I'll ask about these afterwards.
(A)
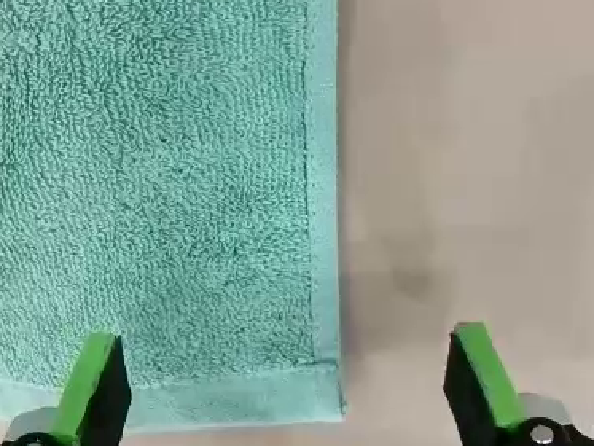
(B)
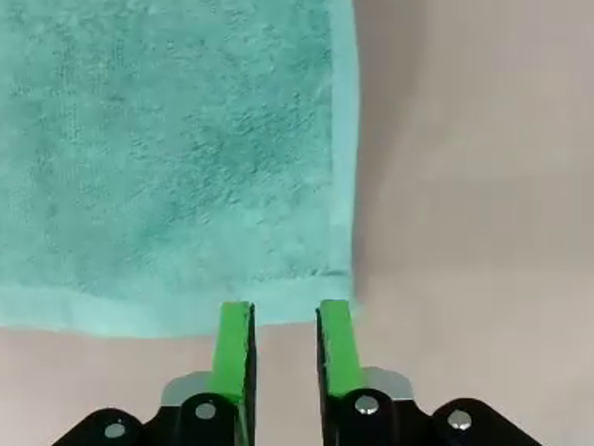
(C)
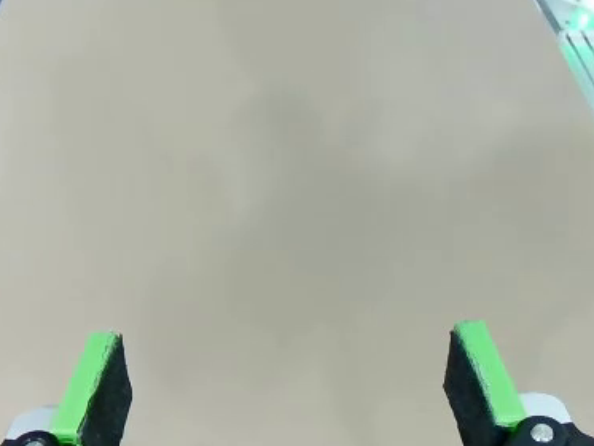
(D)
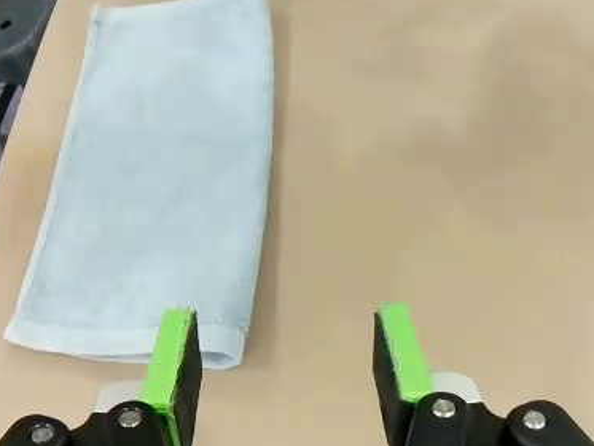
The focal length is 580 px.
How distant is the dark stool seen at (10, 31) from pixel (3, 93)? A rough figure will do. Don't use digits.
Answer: three hundred eighty-four millimetres
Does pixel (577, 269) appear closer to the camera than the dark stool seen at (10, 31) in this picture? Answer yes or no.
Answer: yes
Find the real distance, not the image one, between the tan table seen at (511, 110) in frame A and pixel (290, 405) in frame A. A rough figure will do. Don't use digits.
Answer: one hundred six millimetres
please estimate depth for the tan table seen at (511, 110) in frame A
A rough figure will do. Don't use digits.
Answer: one hundred forty millimetres
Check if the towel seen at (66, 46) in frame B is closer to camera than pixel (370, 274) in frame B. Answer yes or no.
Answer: yes
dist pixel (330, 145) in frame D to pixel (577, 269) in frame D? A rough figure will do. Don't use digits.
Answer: two hundred ten millimetres
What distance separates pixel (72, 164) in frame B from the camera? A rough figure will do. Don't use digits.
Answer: one hundred eighty-seven millimetres
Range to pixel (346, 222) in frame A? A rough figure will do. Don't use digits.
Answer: one hundred forty-nine millimetres
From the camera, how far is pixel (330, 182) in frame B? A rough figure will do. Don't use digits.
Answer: one hundred eighty-eight millimetres
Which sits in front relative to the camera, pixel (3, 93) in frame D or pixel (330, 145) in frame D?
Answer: pixel (330, 145) in frame D
